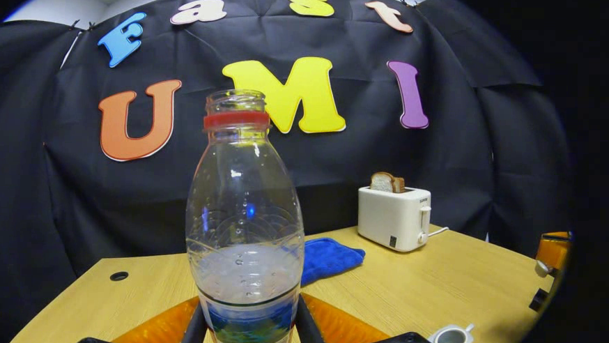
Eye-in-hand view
Q: Give me the range from the camera to the point at [304, 171].
A: 62 cm
Q: In three-dimensional space, how far apart are the point at [117, 314] and the point at [388, 163]?
A: 83 cm
Q: How far from the camera would you say the point at [348, 336] is?
A: 8 cm
Q: how far away is the point at [388, 163] from the camera in this shot
A: 70 cm
